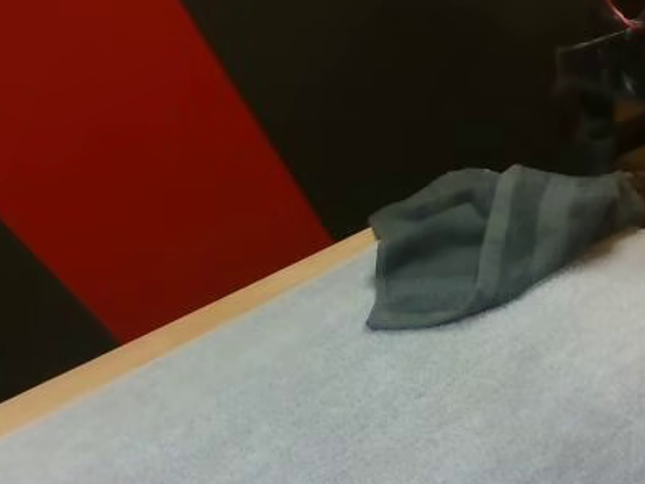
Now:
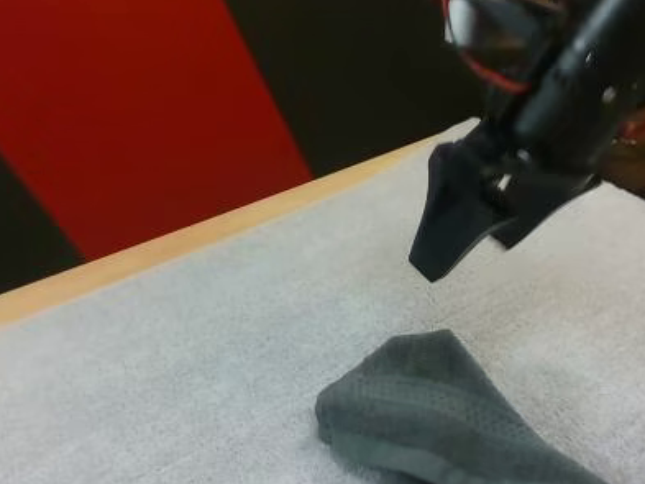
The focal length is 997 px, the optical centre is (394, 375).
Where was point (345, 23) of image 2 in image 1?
[351, 90]
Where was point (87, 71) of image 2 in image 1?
[107, 161]
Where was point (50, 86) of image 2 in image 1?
[72, 178]
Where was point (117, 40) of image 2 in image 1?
[133, 128]
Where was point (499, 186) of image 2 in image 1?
moved
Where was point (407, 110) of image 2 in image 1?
[420, 166]
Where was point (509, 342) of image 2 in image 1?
[536, 387]
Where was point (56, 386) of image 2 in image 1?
[96, 470]
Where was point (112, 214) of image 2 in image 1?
[141, 294]
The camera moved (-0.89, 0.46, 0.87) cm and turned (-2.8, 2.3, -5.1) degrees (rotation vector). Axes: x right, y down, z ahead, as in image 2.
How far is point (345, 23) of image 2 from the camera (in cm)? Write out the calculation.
Same point in image 1: (351, 90)
Lens distortion: small
With the camera's turn undone = (351, 90) rotated by (2.8, -2.3, 5.1) degrees = (338, 31)
Parallax in y = 31 − 23 = 8 px, too small to triangulate
Depth by eye ≈ 124.4 cm
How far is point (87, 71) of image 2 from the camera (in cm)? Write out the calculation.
Same point in image 1: (107, 161)
Lens distortion: small
With the camera's turn undone = (107, 161) rotated by (2.8, -2.3, 5.1) degrees = (82, 79)
Parallax in y = 79 − 71 = 8 px, too small to triangulate
Depth by eye ≈ 109.4 cm
